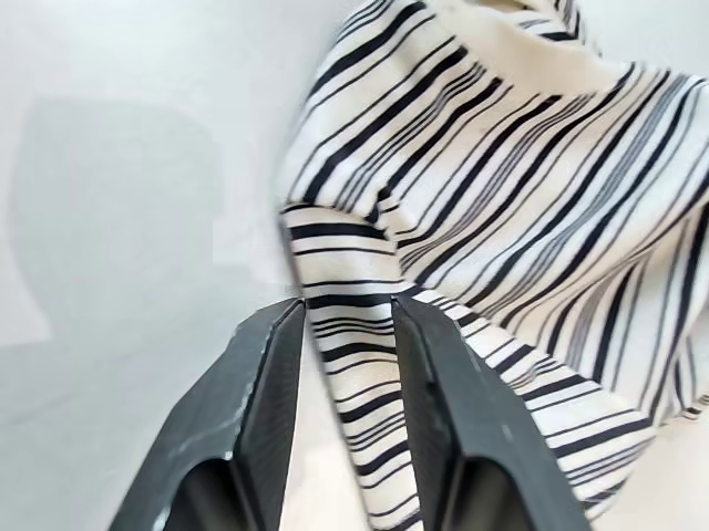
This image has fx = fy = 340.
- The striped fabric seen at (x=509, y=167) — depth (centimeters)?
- 14.1 centimeters
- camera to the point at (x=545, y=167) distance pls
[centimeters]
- 14.7 centimeters
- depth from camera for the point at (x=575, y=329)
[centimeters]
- 15.6 centimeters
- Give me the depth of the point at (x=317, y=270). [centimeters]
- 11.3 centimeters
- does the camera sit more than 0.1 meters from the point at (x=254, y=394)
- No
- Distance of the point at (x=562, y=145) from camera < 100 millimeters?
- No
